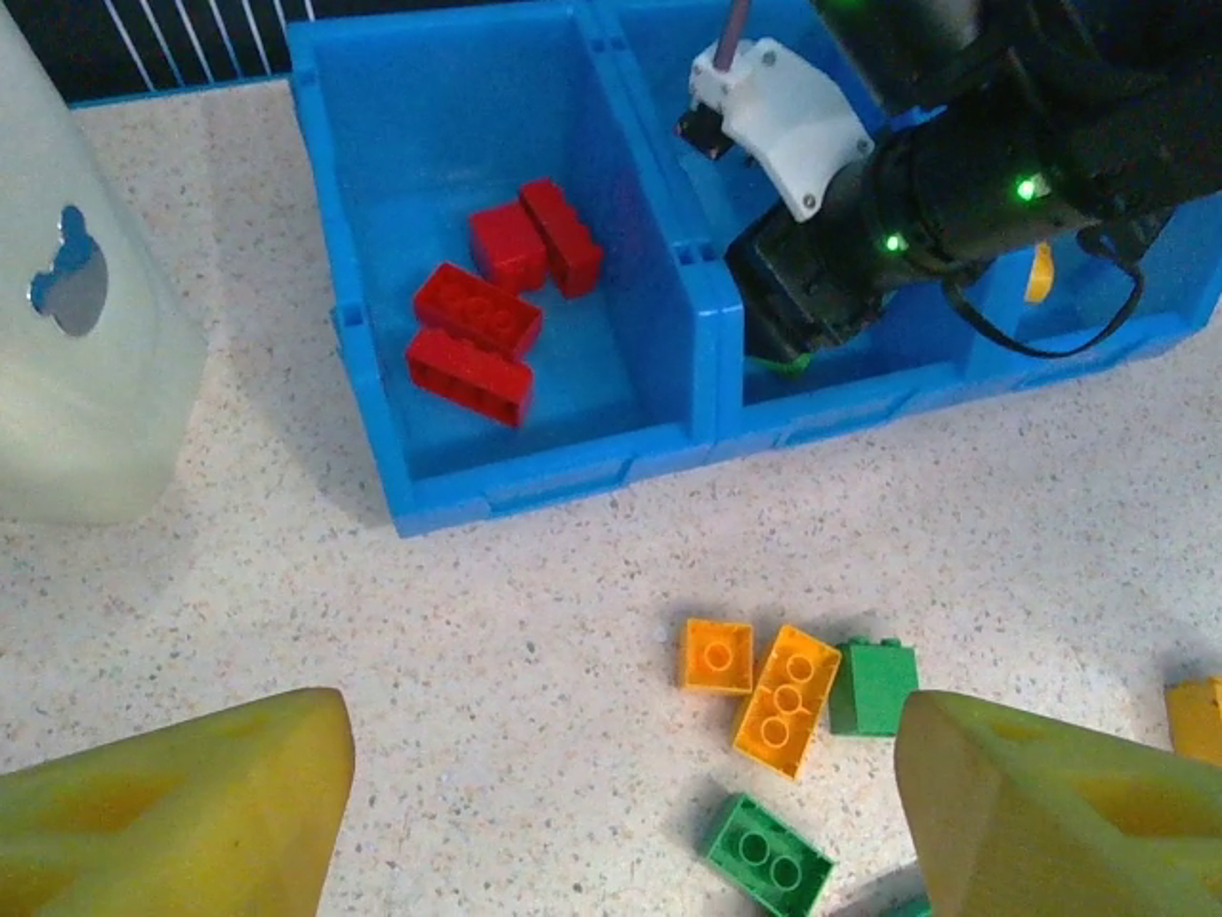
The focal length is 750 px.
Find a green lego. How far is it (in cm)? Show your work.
Pixel: (875, 679)
Endpoints: (873, 644), (873, 736)
Span in pixels = 736 − 644 = 92 px
True span ≈ 4.0 cm
Distance from the camera = focal length × true span ÷ span in pixels = 750 × 4.0 ÷ 92 = 32.6 cm
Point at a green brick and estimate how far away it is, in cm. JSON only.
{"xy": [753, 849], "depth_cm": 31.8}
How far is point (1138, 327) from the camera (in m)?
0.413
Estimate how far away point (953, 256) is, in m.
0.274
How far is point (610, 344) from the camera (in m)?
0.428
